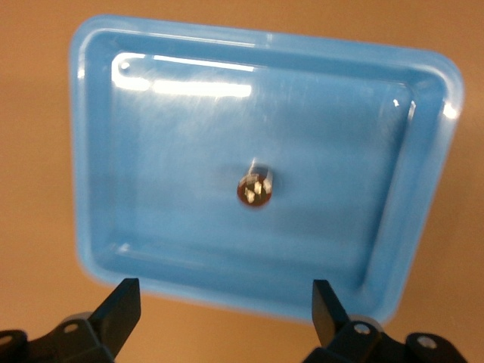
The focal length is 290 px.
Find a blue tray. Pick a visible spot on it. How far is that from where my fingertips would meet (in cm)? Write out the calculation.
Where the fingertips would meet: pixel (226, 295), depth ≈ 16.4 cm
Blue tray: pixel (180, 103), depth ≈ 28.3 cm
Ahead = object depth − fingertip depth = 28.3 − 16.4 = 11.9 cm
Right of the fingertips ≈ -5.2 cm
Down from the fingertips ≈ -14.0 cm
Straight-line distance = √(ahead² + right² + down²) = √(11.9² + (-5.2)² + (-14.0)²) = 19.1 cm
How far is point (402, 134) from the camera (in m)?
0.270
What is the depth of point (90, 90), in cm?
27.0
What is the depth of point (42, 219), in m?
0.335
